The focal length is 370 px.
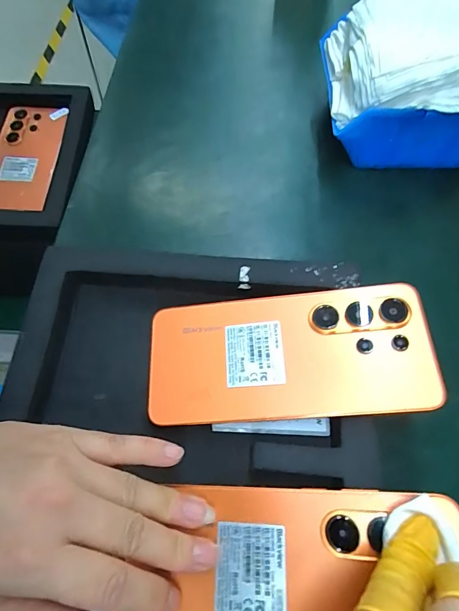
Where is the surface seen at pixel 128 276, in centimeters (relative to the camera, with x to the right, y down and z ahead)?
(-6.9, -2.0, 25.6)

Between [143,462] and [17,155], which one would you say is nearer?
[143,462]

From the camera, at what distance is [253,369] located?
22.8 cm

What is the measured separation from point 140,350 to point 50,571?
0.420 ft

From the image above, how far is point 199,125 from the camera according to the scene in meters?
0.352

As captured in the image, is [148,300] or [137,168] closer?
[148,300]

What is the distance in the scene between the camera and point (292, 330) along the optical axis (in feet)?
0.771

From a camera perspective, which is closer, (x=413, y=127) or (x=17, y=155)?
(x=413, y=127)

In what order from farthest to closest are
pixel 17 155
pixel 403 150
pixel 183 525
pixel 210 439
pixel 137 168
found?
pixel 17 155 → pixel 137 168 → pixel 403 150 → pixel 210 439 → pixel 183 525

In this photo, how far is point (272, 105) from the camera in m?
0.377

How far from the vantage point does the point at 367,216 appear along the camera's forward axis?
0.311 meters

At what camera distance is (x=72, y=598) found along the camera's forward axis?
156mm

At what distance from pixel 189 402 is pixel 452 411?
0.170 m

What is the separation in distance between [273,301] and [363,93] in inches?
6.81

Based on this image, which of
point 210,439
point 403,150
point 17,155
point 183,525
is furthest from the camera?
point 17,155

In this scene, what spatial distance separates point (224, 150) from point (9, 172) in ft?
0.896

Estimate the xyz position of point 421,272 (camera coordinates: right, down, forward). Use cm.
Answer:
(14.9, -2.6, 29.2)

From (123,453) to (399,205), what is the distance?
11.27 inches

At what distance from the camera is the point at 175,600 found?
0.595 ft

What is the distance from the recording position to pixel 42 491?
162 millimetres

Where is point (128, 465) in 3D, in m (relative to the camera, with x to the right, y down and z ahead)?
(-0.054, 0.085, 0.199)

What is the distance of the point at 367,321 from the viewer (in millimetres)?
228

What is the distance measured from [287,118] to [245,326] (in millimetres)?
242
